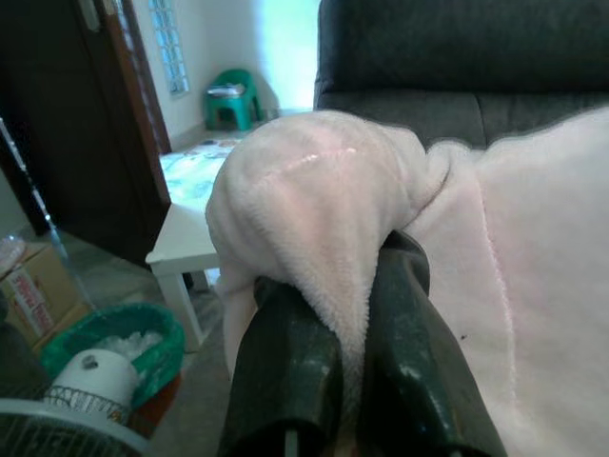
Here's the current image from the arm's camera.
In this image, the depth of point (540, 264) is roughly 104 mm.
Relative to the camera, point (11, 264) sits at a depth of 829 mm.
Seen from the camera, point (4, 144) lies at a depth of 1576 mm.
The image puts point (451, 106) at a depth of 627 mm.
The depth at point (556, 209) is 108 mm.
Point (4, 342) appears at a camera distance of 602 mm.
